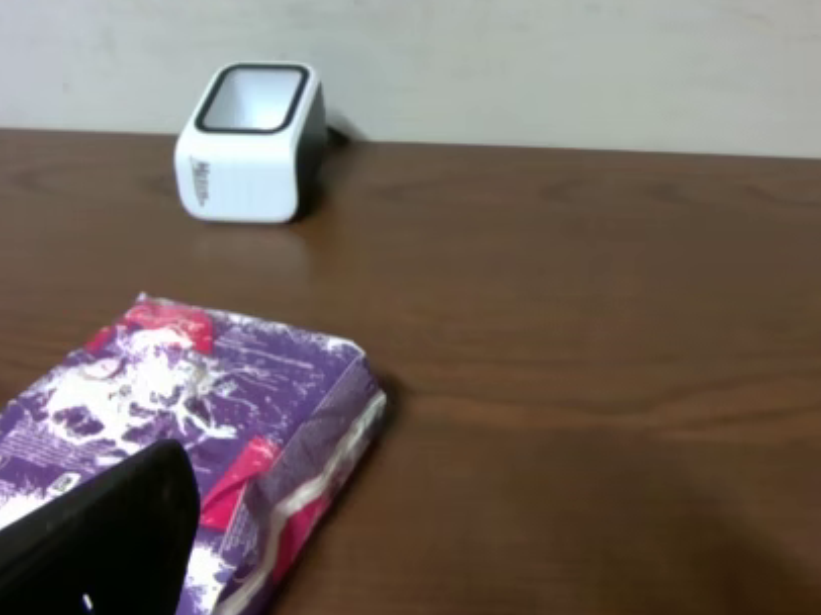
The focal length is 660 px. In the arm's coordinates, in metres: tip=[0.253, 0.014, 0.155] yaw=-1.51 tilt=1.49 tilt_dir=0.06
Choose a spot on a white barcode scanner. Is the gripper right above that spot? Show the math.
White barcode scanner: pixel (253, 140)
Spot straight below the gripper: below the picture
Error right in the picture: about -0.183 m
Error up in the picture: about 0.372 m
Picture right, in the arm's axes = (cos(yaw), sin(yaw)) = (cos(-1.51), sin(-1.51)) = (0.061, -0.998)
Picture up, in the arm's axes = (-sin(yaw), cos(yaw)) = (0.998, 0.061)
Move = error right * picture right + error up * picture up = -0.183 * (0.061, -0.998) + 0.372 * (0.998, 0.061) = (0.360, 0.205) m
New position = tip + move = (0.253, 0.014) + (0.360, 0.205) = (0.613, 0.219) m
Length of the move = sqrt(0.360^2 + 0.205^2) = 0.414 m
Lined up (within 0.02 m)? 0.414 >= 0.02, so no
